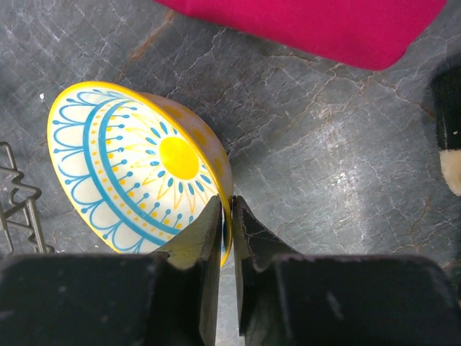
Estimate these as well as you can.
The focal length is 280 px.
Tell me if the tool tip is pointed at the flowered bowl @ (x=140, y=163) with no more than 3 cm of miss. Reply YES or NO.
NO.

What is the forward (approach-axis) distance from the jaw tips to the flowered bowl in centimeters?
4

